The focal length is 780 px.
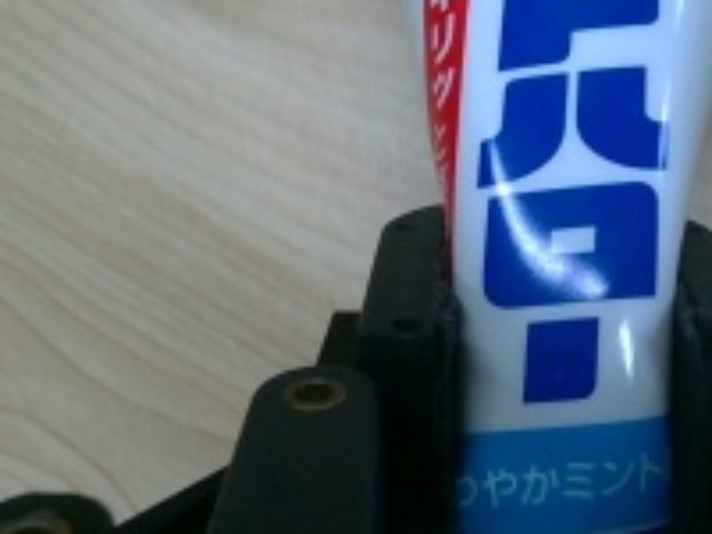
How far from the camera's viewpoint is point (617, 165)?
3.27 inches

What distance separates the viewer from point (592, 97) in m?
0.084

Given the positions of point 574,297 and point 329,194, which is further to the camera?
point 329,194

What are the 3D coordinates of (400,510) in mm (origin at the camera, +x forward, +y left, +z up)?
(83, -5, -25)

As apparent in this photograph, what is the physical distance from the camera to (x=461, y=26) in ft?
0.292

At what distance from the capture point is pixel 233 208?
15.9 centimetres

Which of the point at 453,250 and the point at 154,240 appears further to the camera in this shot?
the point at 154,240

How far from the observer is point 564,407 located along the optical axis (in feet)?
0.272

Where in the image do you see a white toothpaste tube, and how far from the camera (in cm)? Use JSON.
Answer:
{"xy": [574, 115], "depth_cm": 8.4}

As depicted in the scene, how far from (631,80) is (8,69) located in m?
0.144

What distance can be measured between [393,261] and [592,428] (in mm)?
29

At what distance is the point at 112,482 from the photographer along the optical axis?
0.512ft

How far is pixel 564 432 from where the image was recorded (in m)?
0.083

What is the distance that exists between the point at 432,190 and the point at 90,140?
7.4 cm

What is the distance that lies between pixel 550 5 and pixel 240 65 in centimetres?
9.2

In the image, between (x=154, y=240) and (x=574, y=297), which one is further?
(x=154, y=240)

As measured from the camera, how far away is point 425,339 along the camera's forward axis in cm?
7.6

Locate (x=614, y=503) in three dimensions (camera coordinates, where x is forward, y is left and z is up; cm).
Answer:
(8.1, -2.8, -2.5)
